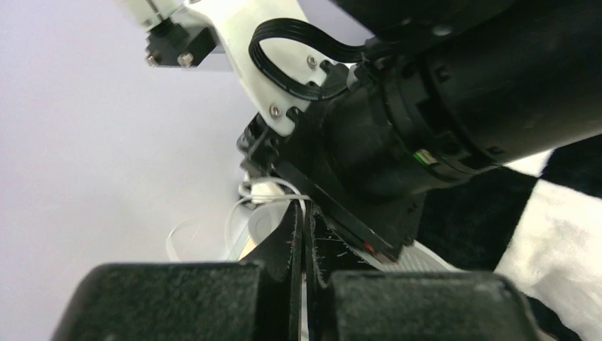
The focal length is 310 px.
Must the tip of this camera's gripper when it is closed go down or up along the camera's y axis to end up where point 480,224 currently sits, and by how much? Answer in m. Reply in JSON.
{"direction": "down", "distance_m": 0.038}

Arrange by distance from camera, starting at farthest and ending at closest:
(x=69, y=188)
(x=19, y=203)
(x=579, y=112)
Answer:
(x=69, y=188) → (x=19, y=203) → (x=579, y=112)

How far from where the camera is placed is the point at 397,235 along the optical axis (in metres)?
0.143

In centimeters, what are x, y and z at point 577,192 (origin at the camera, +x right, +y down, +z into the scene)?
(25.4, 2.1, 28.4)

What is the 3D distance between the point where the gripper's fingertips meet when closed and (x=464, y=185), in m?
0.255

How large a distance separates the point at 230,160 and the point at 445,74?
0.551 meters

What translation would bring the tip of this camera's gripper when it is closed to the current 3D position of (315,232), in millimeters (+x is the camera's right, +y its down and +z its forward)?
(3, 2, -46)

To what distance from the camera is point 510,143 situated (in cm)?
8.8

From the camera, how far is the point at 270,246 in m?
0.091

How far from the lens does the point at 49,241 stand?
369mm

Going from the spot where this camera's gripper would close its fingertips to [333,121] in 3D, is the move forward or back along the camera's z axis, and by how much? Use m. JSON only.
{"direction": "back", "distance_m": 0.018}

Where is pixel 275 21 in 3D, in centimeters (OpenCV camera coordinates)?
(-1.2, -5.7, 11.8)

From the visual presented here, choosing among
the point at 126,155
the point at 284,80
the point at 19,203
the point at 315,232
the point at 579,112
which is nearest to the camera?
the point at 579,112

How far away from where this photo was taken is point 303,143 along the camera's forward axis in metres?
0.130

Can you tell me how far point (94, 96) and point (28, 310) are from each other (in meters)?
0.270

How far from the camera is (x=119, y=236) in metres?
0.441

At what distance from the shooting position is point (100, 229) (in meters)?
0.417

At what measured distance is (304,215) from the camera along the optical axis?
0.125 meters

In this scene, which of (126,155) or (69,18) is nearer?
(69,18)

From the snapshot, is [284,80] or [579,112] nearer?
[579,112]

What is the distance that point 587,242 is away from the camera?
271mm

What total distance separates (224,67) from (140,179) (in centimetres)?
24.9

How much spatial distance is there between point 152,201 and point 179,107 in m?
0.156

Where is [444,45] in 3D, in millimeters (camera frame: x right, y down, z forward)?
(40, -36, 88)

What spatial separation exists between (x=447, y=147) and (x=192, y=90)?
0.494m

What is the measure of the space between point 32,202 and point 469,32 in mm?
455

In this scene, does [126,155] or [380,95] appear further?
[126,155]
